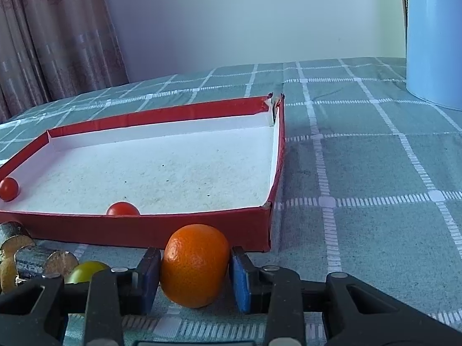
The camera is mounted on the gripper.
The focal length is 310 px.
### Does the orange have a width larger than 0.059 m? Answer yes or no.
No.

